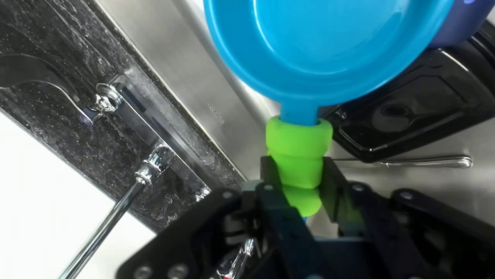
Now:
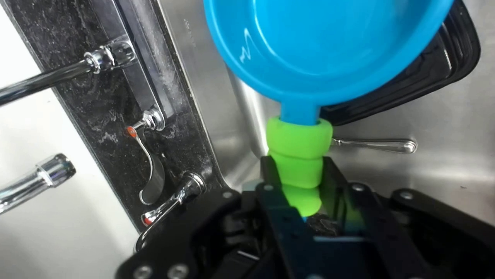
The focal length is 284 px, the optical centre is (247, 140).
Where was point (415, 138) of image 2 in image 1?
[469, 152]
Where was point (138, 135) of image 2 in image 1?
hidden
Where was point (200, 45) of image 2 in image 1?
[227, 116]
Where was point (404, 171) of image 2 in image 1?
[465, 187]
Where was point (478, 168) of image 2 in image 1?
out of view
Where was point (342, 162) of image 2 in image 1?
[394, 183]
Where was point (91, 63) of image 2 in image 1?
[142, 181]
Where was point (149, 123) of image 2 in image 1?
hidden
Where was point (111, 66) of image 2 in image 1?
[159, 174]
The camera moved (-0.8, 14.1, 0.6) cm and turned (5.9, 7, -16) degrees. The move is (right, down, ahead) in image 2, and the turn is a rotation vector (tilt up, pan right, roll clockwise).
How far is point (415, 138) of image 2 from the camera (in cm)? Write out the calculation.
In image 1: (469, 152)
Lens distortion: small
Corrected for the turn = (469, 152) rotated by (-5.9, -7, 16) degrees = (407, 232)
Parallax in y = 232 - 138 = 94 px
Pixels from centre = 232 - 140 = 92 px
Depth = (focal length · move down - pixels from centre · move ahead) / parallax = (284 · 14.1 - 92 · 0.6) / 94 = (4004.4 - 55.2) / 94 = 3949.2 / 94 = 42.0 cm
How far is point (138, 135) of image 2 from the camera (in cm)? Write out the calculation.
In image 1: hidden, so can't triangulate
Estimated depth ≈ 41.9 cm
